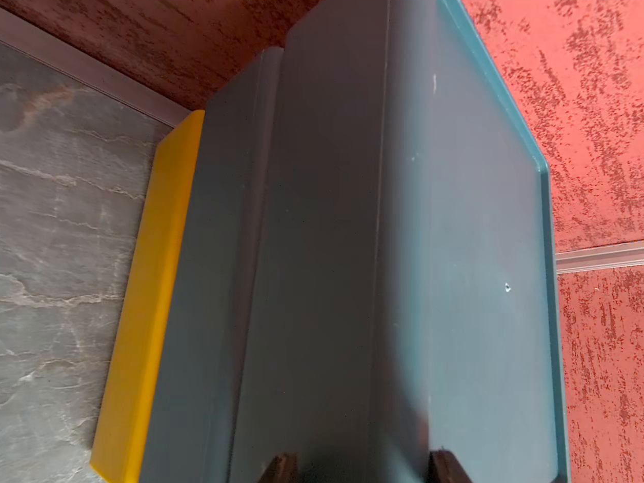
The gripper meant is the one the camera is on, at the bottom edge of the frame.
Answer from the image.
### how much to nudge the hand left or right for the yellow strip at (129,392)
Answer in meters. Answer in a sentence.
The left/right gap between the gripper fingers and the yellow strip measures 0.125 meters to the left.

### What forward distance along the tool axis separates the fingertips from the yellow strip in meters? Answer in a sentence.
The yellow strip lies ahead of the gripper tips, along the gripper axis, by 0.075 meters.

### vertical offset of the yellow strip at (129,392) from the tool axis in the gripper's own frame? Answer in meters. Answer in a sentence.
In the end effector's frame, the vertical correction needed to align with the yellow strip at (129,392) is 0.048 meters down.

